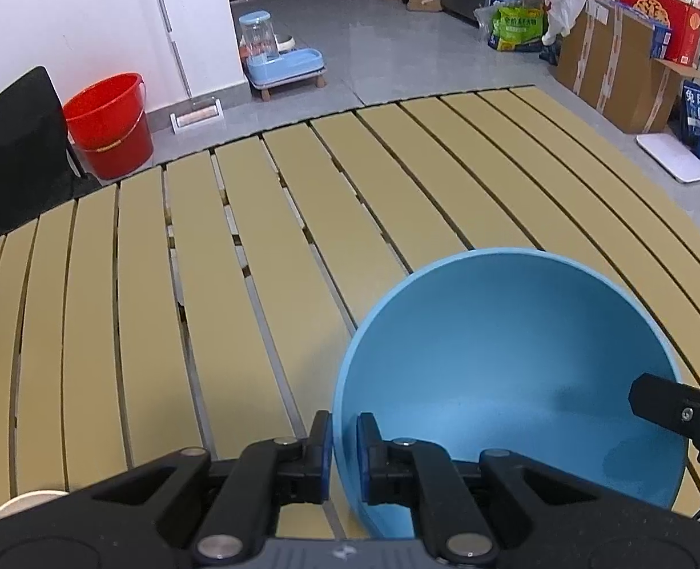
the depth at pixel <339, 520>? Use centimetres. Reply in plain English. It's roughly 21.6 cm from the lens.
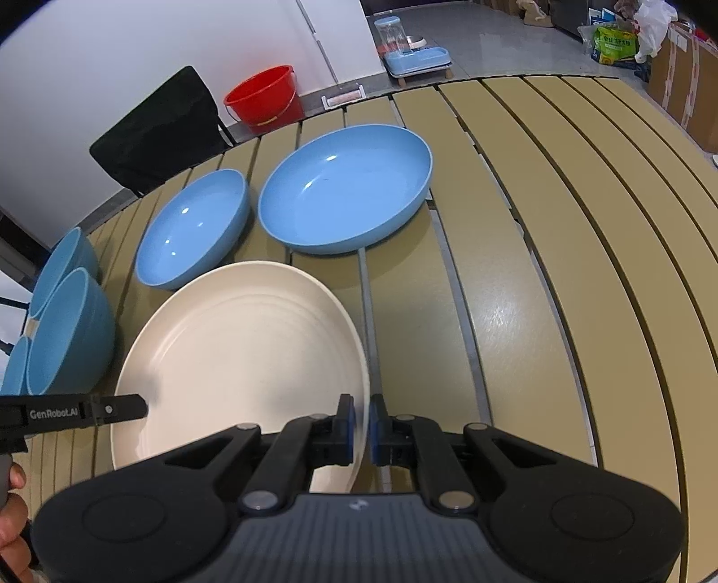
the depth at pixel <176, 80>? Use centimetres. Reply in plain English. It's roughly 58.8 cm from the lens.
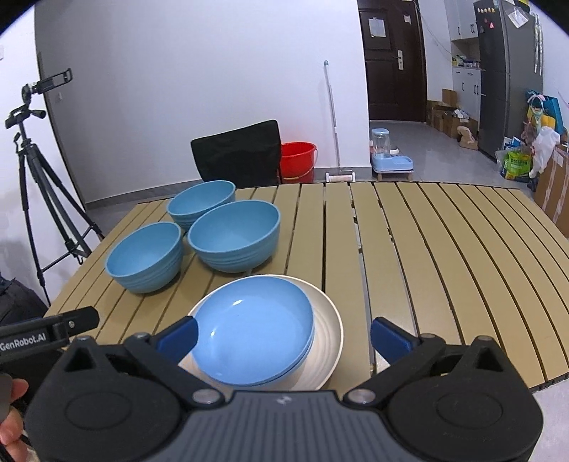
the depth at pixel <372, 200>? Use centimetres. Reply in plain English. It's roughly 54.4 cm from the lens.
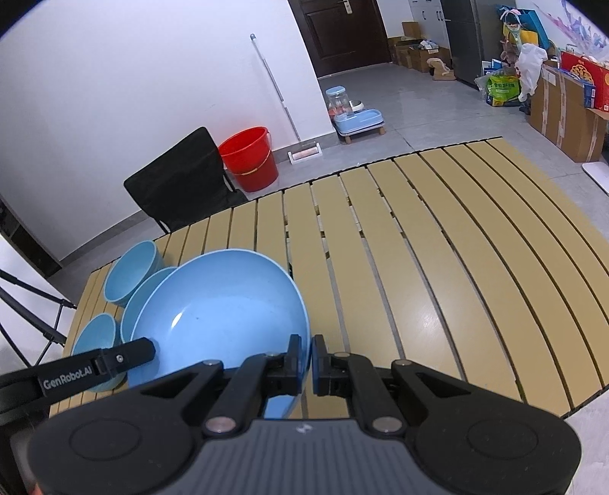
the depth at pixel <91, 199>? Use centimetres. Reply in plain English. It's roughly 175.9 cm from the lens.
